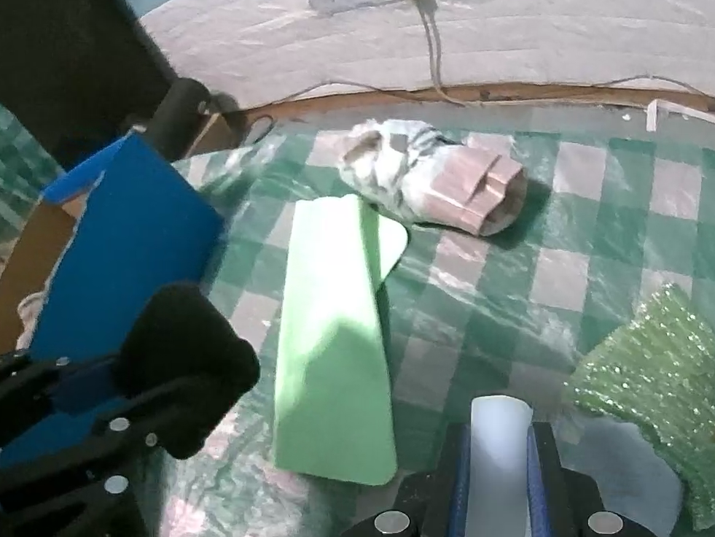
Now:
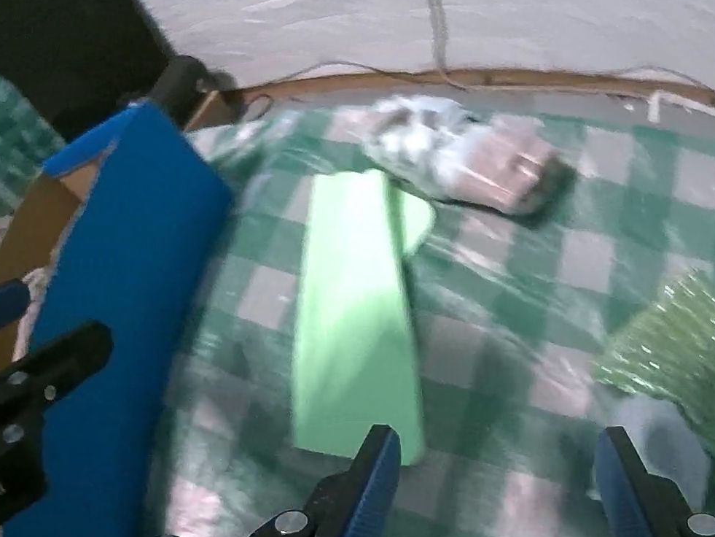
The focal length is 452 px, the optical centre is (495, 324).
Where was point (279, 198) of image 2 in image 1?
[262, 224]
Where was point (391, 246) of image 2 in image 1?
[365, 270]
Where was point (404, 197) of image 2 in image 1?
[380, 220]
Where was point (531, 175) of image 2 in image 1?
[499, 195]
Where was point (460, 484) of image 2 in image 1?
hidden
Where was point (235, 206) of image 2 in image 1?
[223, 231]
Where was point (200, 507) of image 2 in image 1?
[188, 522]
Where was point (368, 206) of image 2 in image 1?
[343, 231]
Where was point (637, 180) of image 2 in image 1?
[611, 194]
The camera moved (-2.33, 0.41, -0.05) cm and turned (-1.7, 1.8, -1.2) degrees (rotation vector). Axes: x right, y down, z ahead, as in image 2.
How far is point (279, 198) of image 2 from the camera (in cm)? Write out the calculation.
Same point in image 1: (262, 224)
Lens distortion: too large to triangulate
Depth ≈ 27.0 cm
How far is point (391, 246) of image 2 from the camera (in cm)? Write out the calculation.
Same point in image 1: (365, 270)
Lens distortion: small
Without the rotation = (365, 270) rotated by (1.7, -1.8, 1.2) degrees = (350, 253)
Disparity in x = 350 - 391 = -41 px
Pixels from centre = 350 - 495 = -145 px
Depth = (focal length * move right - pixels from centre * move ahead) / disparity = (452 * (-2.33) - (-145) * (-0.05)) / (-41) = (-1053.16 - 7.25) / (-41) = -1060.41 / (-41) = 25.9 cm
